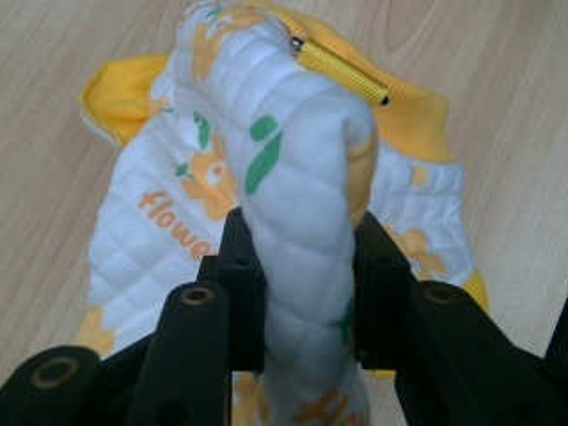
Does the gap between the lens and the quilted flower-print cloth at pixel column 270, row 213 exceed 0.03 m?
yes
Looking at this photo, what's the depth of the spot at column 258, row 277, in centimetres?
8
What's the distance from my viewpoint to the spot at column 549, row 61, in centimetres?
22
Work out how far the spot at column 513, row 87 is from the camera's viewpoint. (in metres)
0.22
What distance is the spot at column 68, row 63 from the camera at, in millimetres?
214
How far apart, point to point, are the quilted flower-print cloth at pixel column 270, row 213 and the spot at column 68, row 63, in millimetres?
203
